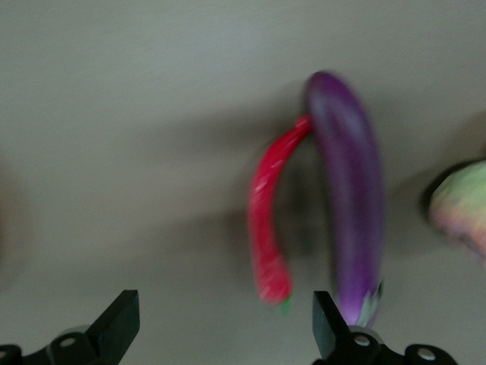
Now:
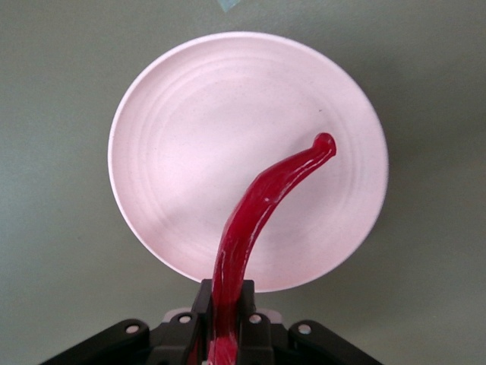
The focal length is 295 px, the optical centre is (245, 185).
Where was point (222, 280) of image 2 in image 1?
moved
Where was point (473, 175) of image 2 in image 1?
[79, 263]
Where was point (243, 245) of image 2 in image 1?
moved
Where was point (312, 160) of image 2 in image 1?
moved
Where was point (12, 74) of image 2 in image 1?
out of view
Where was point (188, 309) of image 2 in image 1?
on the gripper
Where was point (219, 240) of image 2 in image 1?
out of view
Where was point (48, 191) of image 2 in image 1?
out of view
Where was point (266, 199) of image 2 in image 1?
moved
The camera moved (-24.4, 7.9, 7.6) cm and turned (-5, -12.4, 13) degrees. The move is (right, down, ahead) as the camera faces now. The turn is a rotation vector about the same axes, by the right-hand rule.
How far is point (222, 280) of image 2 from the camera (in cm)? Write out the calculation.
Same point in image 1: it moved, so can't triangulate
Depth by eye ≈ 13.5 cm
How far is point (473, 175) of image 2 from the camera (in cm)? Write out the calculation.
Same point in image 1: (79, 263)
Lens distortion: small
Corrected for the turn = (79, 263) rotated by (5, 12.4, -13) degrees = (173, 256)
Shift in x = 173 - 473 = -300 px
Pixels from centre = 173 - 245 = -72 px
Depth = (focal length * move right - pixels from centre * move ahead) / shift = (295 * (-24.4) - (-72) * 7.6) / (-300) = (-7198 - (-547.2)) / (-300) = -6650.8 / (-300) = 22.2 cm
